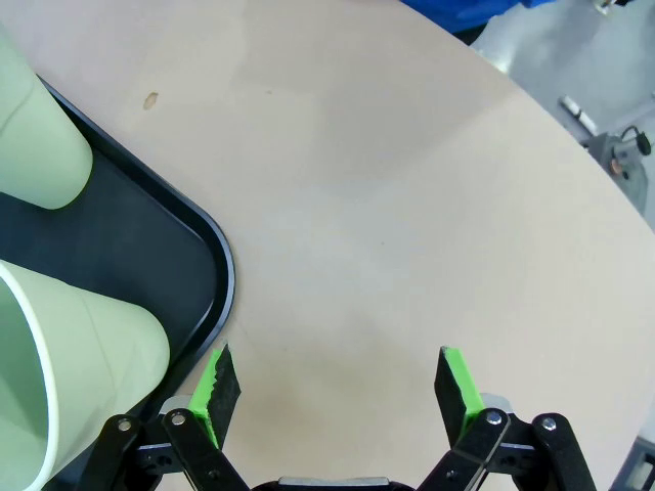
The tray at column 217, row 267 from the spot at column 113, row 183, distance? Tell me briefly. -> Close to 10.7 cm.
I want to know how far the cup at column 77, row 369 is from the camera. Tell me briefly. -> The cup at column 77, row 369 sits about 9.8 cm away.
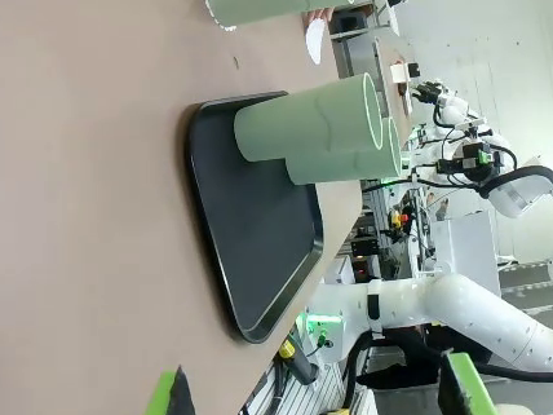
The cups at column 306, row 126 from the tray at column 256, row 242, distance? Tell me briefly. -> Close to 15.3 cm.
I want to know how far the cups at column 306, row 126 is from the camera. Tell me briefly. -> The cups at column 306, row 126 sits about 49.3 cm away.
